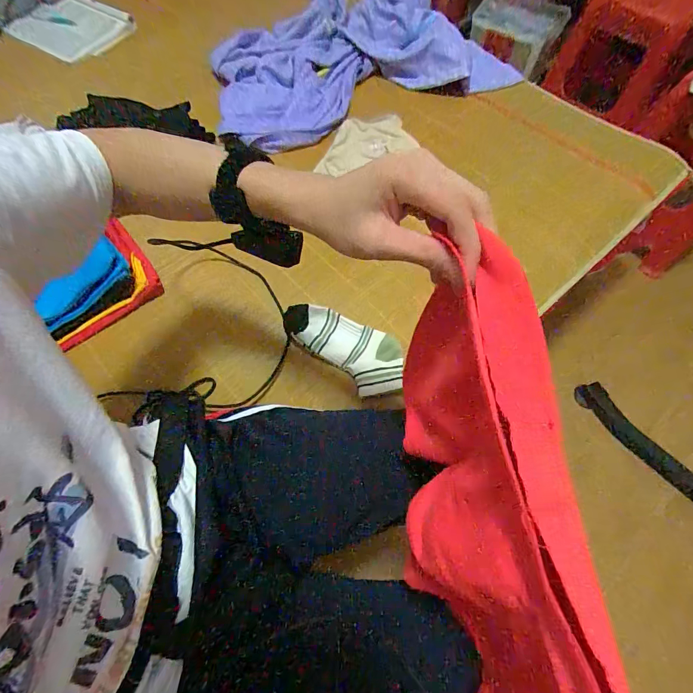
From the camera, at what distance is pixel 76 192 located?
303 mm

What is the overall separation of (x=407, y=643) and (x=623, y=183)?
0.847m

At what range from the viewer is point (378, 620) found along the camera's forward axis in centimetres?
42.3

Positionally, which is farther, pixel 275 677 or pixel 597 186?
pixel 597 186

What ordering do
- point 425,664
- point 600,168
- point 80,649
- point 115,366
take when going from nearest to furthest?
point 80,649
point 425,664
point 115,366
point 600,168

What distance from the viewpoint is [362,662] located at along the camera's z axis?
40.1 centimetres

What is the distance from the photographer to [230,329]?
2.072 ft

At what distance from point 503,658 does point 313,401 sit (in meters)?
0.368

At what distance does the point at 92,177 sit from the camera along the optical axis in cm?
32.2

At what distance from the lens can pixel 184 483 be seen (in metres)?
0.414

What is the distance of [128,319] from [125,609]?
41.8cm

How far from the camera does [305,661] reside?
40.9 cm

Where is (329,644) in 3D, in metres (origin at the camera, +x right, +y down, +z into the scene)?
(-0.019, 0.327, 0.417)

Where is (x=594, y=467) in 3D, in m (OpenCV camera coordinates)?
(0.656, 0.321, 1.004)

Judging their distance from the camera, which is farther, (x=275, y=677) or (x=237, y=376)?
(x=237, y=376)

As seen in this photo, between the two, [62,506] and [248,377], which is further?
[248,377]

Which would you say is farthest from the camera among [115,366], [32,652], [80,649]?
[115,366]

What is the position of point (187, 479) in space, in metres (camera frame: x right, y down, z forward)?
(-0.175, 0.146, 0.419)

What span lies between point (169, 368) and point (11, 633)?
1.311 ft

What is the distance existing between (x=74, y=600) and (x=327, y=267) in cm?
50.0

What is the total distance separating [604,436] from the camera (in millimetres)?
1002

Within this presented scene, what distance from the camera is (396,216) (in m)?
0.248

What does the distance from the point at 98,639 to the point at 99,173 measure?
0.377 meters
